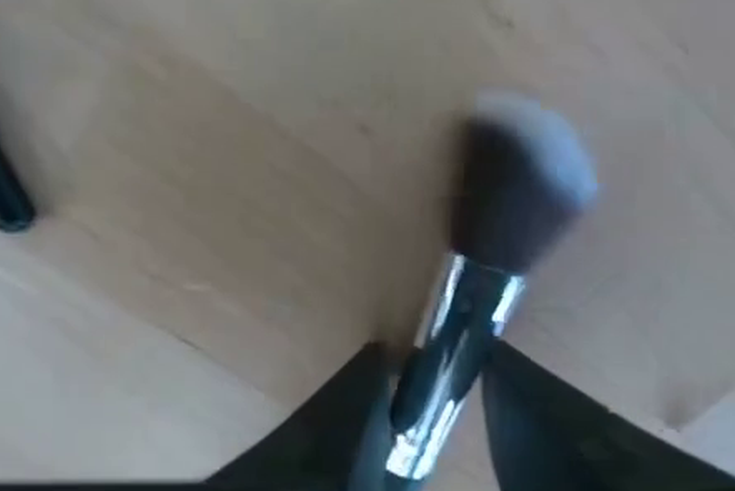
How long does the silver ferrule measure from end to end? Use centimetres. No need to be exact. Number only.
4
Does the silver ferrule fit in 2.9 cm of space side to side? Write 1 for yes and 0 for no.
1
